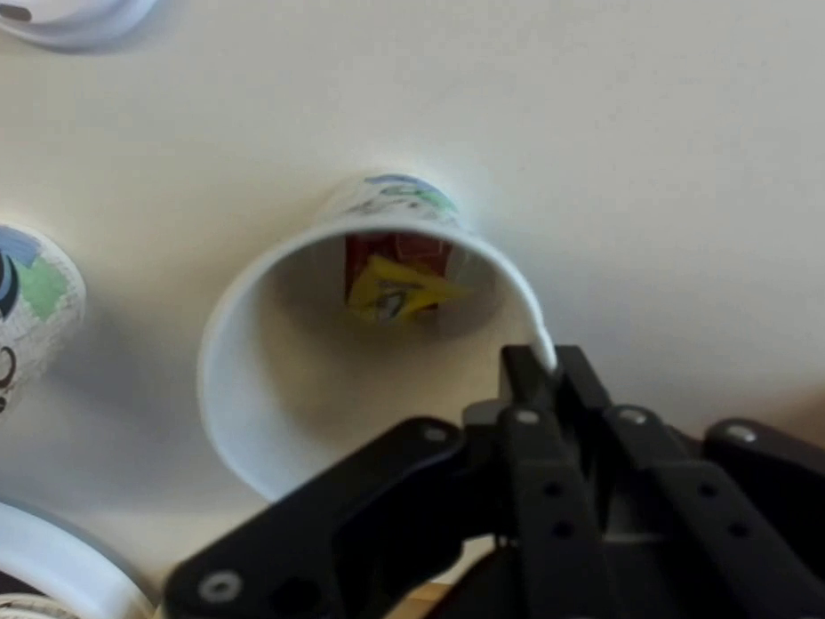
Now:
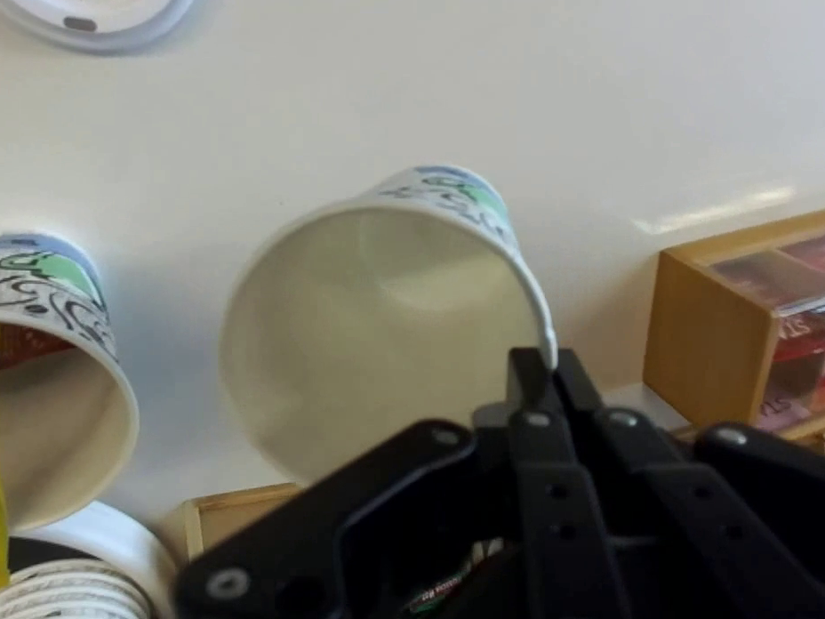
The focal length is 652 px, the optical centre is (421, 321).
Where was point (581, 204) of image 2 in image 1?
[727, 280]
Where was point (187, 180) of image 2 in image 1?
[164, 201]
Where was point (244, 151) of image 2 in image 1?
[230, 171]
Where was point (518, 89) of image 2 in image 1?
[618, 105]
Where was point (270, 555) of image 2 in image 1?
on the gripper
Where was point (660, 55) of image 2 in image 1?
out of view
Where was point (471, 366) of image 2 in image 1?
hidden
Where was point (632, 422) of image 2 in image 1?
on the gripper
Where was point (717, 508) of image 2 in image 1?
on the gripper
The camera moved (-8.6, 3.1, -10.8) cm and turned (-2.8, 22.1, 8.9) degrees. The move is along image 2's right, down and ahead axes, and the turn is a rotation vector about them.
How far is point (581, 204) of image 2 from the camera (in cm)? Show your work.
Same point in image 1: (727, 280)
Lens distortion: small
Corrected for the turn = (727, 280) rotated by (2.8, -22.1, -8.9) degrees = (446, 229)
Parallax in x = 446 − 581 = -135 px
Pixels from centre = 446 − 421 = 25 px
Depth = (focal length × move right − pixels from centre × move ahead) ÷ parallax = (652 × (-8.6) − 25 × (-10.8)) ÷ (-135) = (-5607.2 − (-270)) ÷ (-135) = -5337.2 ÷ (-135) = 39.5 cm
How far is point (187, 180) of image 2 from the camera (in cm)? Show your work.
Same point in image 1: (164, 201)
Lens distortion: small
Corrected for the turn = (164, 201) rotated by (2.8, -22.1, -8.9) degrees = (-231, 205)
Parallax in x = -231 − 187 = -418 px
Pixels from centre = -231 − 421 = -652 px
Depth = (focal length × move right − pixels from centre × move ahead) ÷ parallax = (652 × (-8.6) − (-652) × (-10.8)) ÷ (-418) = (-5607.2 − 7041.6) ÷ (-418) = -12648.8 ÷ (-418) = 30.3 cm
